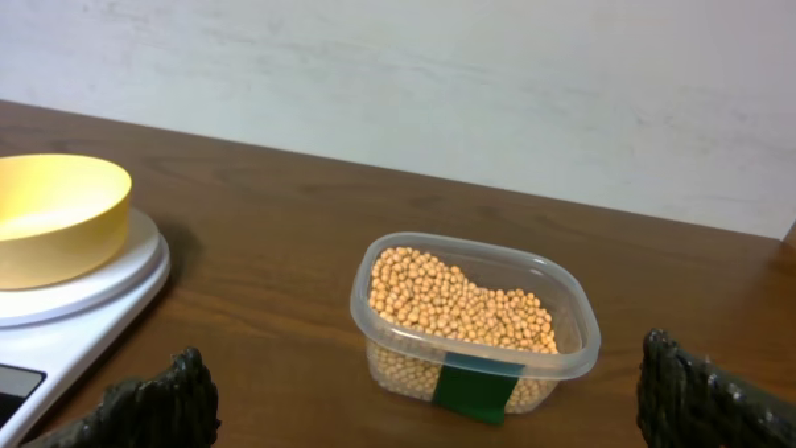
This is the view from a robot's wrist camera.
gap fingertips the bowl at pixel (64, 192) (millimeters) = 356
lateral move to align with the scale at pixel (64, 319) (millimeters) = 224 to the left
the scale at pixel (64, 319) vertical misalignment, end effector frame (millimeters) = 88 down
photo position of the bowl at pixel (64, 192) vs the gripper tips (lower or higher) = higher
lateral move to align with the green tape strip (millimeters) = 33 to the right
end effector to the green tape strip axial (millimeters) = 131
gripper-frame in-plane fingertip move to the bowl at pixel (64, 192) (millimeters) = 268 to the left; 32 down
